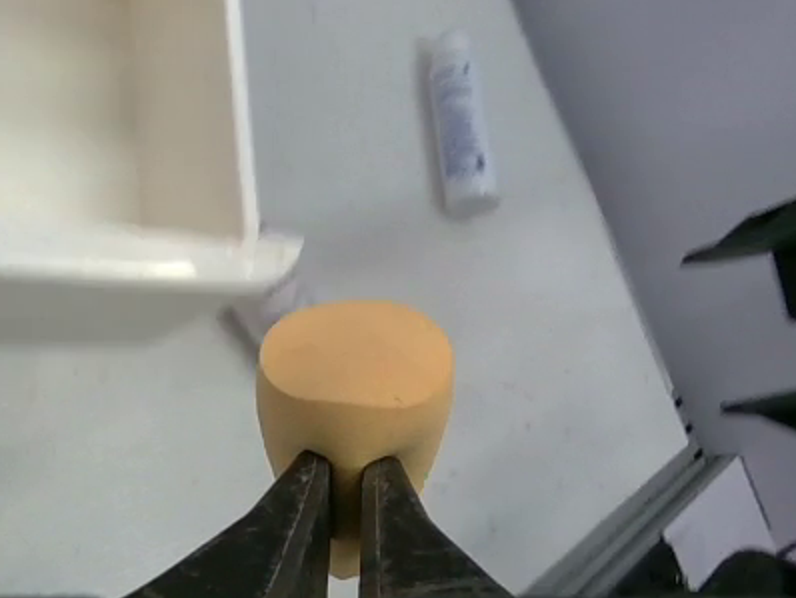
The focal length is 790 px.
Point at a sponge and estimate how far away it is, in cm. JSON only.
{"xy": [355, 381], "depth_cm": 13.9}
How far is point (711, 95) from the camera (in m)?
0.742
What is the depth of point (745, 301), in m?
0.783
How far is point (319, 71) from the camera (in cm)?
57.9
